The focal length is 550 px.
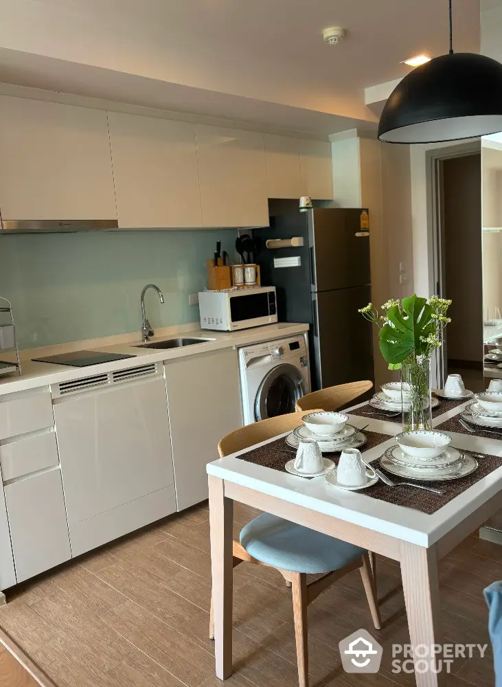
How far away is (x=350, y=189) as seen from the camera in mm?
4219

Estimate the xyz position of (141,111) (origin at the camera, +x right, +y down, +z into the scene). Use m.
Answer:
(-0.60, -1.27, 3.00)

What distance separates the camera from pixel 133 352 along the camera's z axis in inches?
118

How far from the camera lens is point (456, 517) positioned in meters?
1.23

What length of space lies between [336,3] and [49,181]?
1.55 m

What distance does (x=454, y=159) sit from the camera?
5762mm

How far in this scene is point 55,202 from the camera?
8.70ft

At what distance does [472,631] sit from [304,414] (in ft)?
3.11

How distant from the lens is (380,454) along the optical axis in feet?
5.34

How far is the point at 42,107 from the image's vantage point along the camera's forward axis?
2.59m

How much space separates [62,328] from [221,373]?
0.94 metres

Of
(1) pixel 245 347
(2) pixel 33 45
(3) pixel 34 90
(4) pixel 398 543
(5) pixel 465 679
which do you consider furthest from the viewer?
(1) pixel 245 347

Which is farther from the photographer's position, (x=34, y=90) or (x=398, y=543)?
(x=34, y=90)

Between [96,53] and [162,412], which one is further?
[162,412]

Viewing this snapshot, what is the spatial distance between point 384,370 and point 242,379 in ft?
5.80

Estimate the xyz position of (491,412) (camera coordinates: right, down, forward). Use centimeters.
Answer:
(81, 23, 183)

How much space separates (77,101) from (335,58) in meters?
1.46

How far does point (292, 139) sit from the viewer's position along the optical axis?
154 inches

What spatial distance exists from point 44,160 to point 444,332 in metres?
4.09

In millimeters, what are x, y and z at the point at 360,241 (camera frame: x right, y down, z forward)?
(805, -747, 4012)

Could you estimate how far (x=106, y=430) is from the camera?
2.66 m

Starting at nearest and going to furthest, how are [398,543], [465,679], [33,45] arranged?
[398,543]
[465,679]
[33,45]

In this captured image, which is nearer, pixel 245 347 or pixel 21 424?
pixel 21 424
